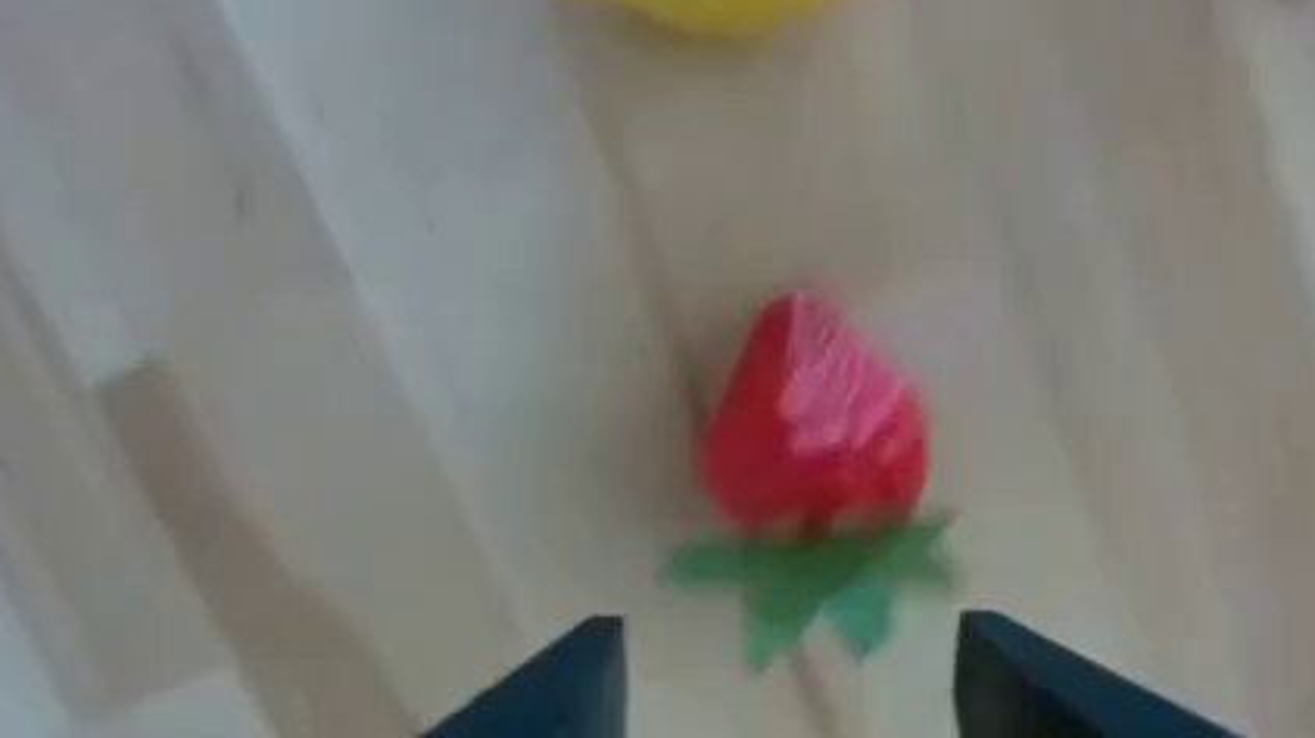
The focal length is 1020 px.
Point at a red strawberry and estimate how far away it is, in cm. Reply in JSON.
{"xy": [817, 440], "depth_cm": 13.0}
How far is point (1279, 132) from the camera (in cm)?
15.0
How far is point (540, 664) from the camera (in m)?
0.093
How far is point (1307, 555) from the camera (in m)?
0.162
